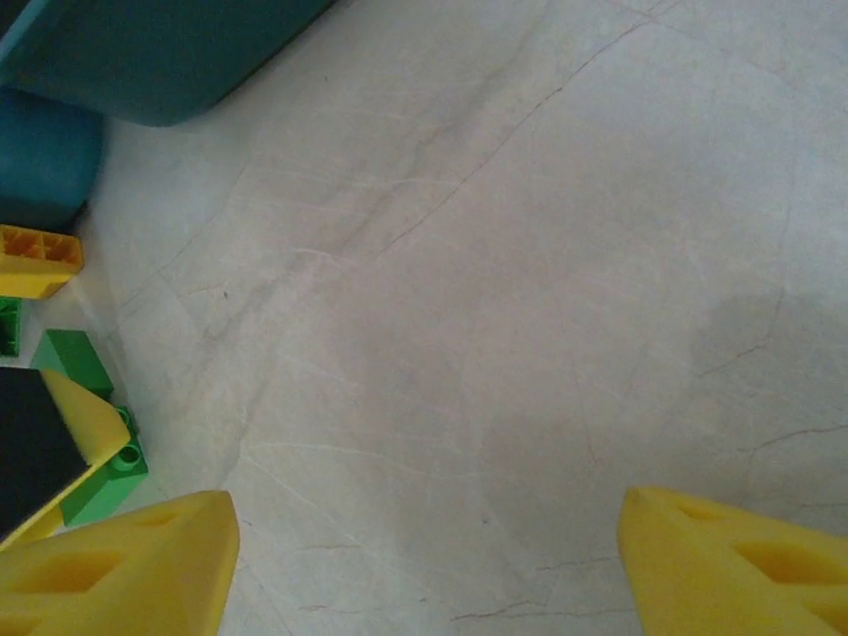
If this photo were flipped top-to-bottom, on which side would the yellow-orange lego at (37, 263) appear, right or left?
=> Left.
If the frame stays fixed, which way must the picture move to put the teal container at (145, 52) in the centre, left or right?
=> Right.
